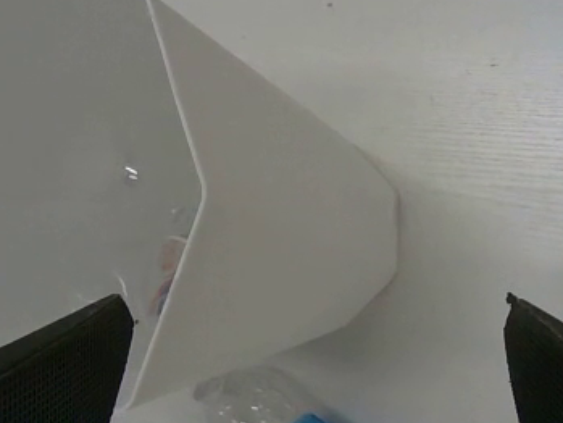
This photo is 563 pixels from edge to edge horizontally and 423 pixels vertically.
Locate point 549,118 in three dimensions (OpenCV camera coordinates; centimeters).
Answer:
(19.0, -6.6, 43.6)

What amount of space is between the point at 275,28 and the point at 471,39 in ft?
0.583

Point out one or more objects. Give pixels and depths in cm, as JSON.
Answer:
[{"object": "bin", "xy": [262, 170], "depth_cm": 27.4}]

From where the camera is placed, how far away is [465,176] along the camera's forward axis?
46.4 cm

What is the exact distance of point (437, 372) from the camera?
462mm

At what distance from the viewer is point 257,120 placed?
11.44 inches

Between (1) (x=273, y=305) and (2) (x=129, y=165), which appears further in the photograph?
(2) (x=129, y=165)

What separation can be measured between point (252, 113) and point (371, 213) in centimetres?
15.8

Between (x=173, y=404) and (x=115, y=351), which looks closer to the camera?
(x=115, y=351)

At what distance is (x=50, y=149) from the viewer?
39.2cm

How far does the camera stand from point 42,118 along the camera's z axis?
37.7 cm

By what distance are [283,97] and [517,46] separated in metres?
0.206

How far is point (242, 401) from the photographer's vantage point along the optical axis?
545 mm

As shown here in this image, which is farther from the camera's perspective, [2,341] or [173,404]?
[173,404]

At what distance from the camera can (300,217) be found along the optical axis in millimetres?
310

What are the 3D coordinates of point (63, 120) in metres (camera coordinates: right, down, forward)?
(-0.126, -0.052, 0.383)

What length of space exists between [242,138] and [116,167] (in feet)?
0.587

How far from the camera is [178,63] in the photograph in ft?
0.807
